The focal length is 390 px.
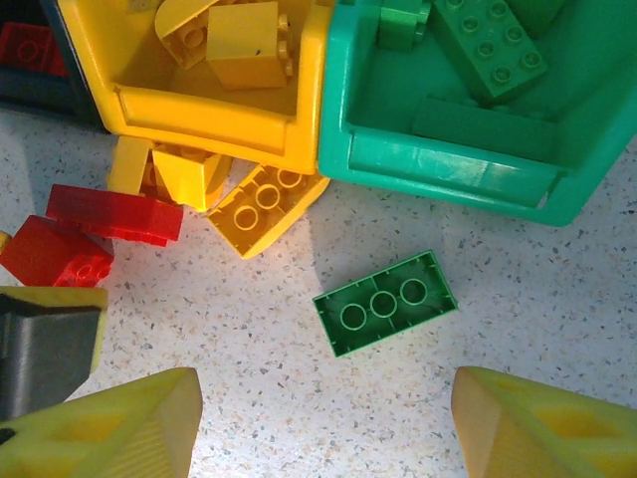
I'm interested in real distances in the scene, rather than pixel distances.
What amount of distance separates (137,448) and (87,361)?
0.132m

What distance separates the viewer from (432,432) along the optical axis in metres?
0.200

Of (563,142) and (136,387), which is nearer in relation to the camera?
(136,387)

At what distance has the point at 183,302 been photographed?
8.95 inches

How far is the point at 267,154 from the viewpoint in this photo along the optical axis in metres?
0.195

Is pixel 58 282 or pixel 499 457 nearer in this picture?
pixel 499 457

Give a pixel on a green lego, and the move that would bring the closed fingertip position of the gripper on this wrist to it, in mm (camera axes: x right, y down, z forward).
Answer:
[386, 302], offset (32, -5, 101)

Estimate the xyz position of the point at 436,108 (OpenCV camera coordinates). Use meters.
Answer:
(0.056, -0.065, 0.187)

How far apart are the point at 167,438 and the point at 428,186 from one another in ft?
0.490

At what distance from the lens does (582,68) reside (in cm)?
17.5

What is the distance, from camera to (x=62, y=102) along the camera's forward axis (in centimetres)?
21.1

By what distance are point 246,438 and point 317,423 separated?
0.040 metres

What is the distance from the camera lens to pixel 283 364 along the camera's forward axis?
0.215m

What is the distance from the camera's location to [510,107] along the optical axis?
0.207m

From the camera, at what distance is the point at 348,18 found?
149 mm

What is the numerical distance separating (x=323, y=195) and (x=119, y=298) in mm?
137

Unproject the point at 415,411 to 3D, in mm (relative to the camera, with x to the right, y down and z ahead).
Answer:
(50, 88, 203)

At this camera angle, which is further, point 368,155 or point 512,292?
point 512,292

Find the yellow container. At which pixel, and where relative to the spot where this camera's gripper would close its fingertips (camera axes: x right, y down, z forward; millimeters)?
(209,119), offset (-57, -96, 101)
